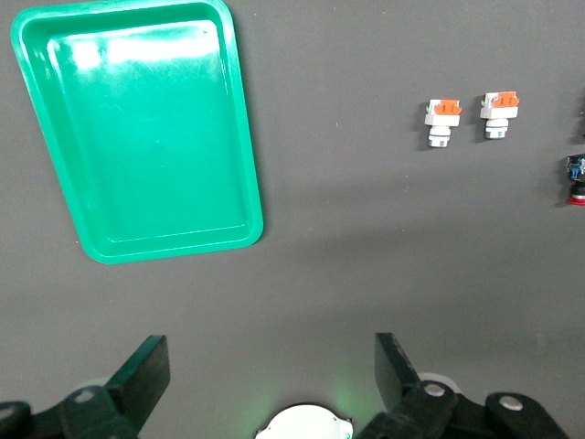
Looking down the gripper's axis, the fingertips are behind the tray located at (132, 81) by 0.321 meters.
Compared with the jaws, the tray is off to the left.
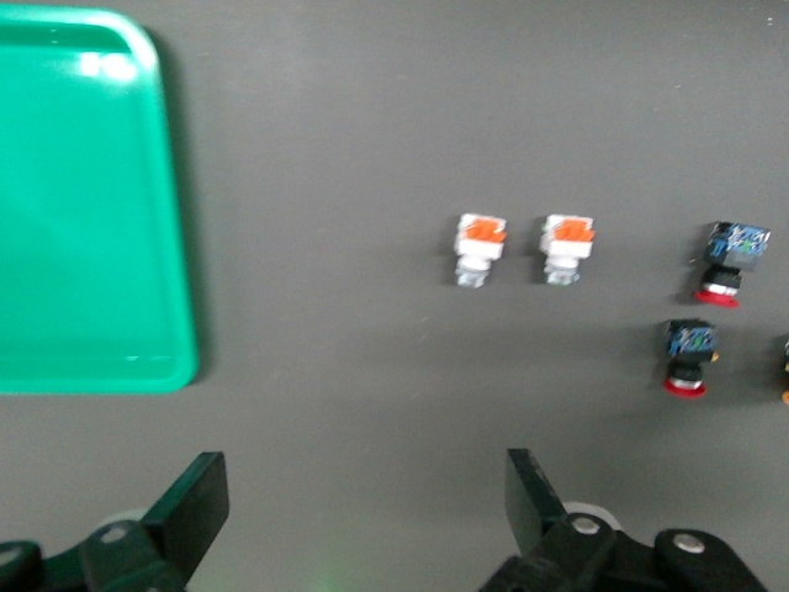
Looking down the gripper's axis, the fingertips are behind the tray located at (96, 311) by 0.305 meters.
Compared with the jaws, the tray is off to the left.
